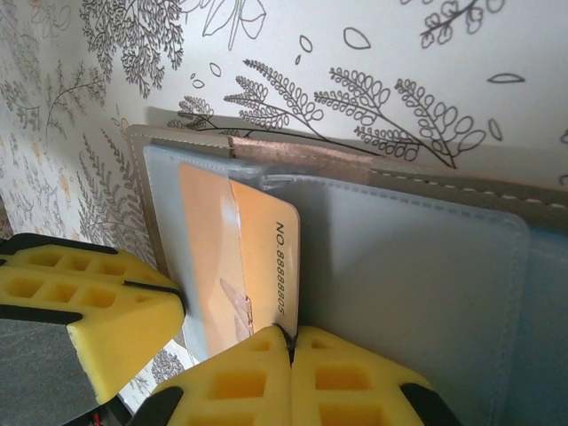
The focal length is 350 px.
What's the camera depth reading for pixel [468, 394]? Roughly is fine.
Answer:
7 centimetres
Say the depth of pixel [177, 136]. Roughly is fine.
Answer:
11 centimetres
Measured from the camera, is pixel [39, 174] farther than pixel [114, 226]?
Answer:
yes
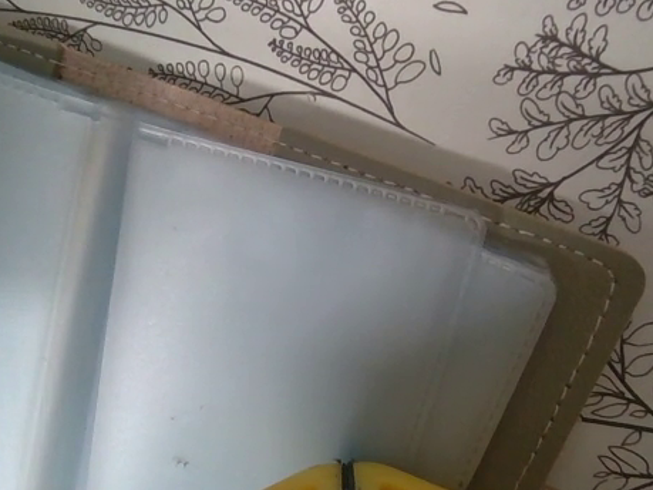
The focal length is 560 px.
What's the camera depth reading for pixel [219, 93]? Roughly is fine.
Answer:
10 centimetres
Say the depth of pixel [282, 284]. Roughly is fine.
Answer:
9 centimetres
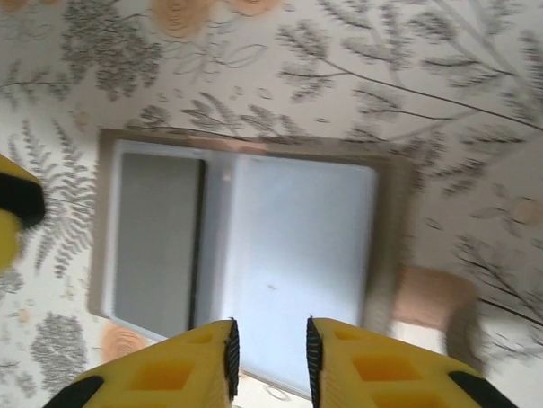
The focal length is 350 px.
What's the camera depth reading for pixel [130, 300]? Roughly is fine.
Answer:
18 centimetres
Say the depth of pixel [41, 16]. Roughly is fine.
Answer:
22 centimetres
